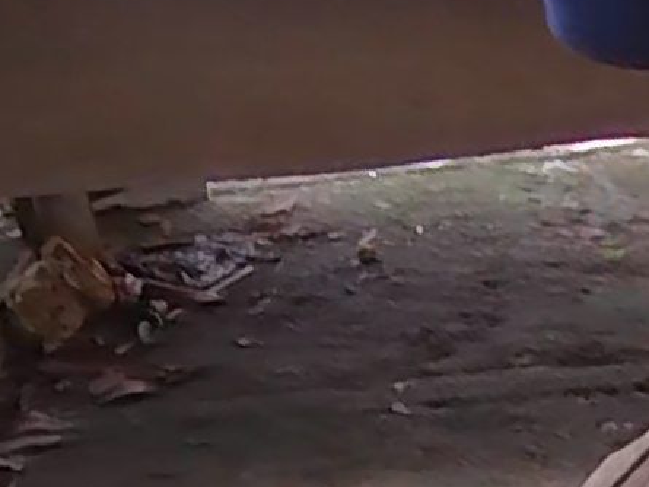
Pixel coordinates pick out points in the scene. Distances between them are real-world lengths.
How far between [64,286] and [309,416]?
0.562 m

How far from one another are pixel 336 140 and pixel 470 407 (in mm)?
619

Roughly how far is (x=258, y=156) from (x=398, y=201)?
4.024 ft

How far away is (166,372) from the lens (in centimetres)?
157.1

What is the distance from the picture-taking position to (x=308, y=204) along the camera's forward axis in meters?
2.204

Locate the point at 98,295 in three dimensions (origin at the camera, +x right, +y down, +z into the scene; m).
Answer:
(-0.396, 0.094, 1.807)

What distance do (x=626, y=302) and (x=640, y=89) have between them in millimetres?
799

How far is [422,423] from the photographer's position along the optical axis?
142.6 centimetres

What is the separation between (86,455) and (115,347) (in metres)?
0.312

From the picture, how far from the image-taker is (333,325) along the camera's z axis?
1695 millimetres

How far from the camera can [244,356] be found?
162.0 centimetres

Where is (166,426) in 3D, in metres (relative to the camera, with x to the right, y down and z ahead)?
(-0.225, 0.263, 1.446)

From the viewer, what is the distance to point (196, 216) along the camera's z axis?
219.5cm

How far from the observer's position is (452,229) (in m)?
2.045

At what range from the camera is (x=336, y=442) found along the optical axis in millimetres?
1365

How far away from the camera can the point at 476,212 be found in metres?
2.124

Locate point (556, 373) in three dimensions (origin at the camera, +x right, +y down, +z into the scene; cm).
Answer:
(35.4, 20.0, 153.6)
